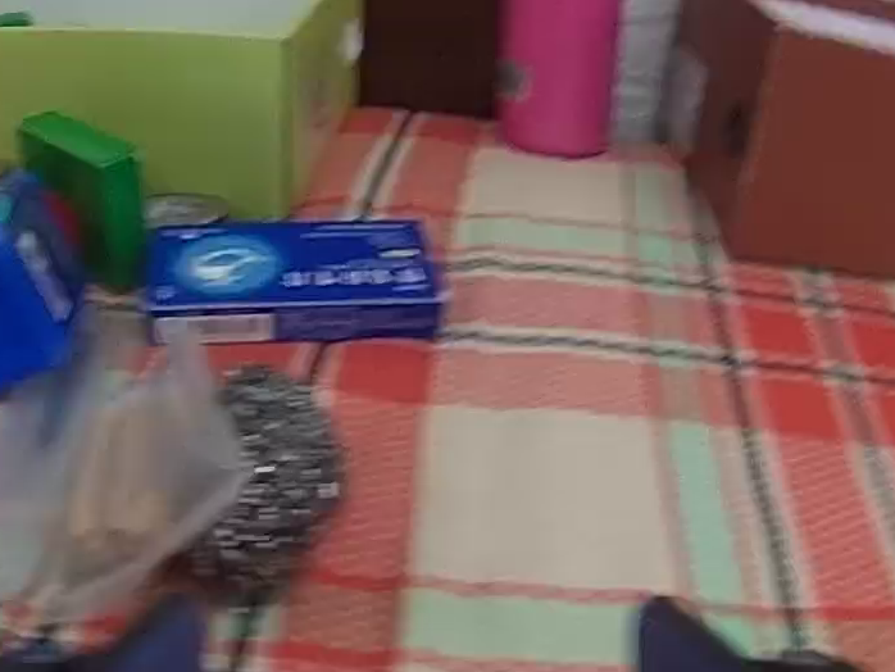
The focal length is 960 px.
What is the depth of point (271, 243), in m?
0.37
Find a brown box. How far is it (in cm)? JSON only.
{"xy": [864, 134], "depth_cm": 37.4}
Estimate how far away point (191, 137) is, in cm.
39.1
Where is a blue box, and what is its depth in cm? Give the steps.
Position in the image: (366, 278)
Endpoints: (147, 284), (439, 279)
Apparent size = sqrt((439 - 147)**2 + (284 - 279)**2) = 292 px
Physical size ~ 11.1 cm
Depth = focal length * physical size / apparent size = 960 * 11.1 / 292 = 36.5 cm
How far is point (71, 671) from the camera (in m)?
0.09
